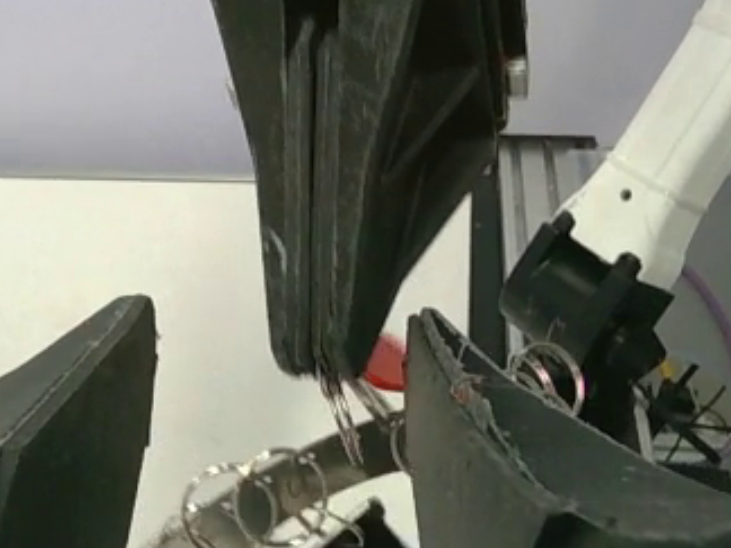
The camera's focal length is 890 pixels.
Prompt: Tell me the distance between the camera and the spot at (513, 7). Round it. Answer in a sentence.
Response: I'd say 20 cm.

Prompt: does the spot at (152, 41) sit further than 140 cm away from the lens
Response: No

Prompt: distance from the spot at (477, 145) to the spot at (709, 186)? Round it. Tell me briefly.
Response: Roughly 34 cm.

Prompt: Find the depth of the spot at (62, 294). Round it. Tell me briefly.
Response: About 71 cm from the camera.

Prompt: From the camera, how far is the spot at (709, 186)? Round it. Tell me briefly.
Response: About 50 cm.

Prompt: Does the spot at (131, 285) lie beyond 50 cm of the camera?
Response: Yes

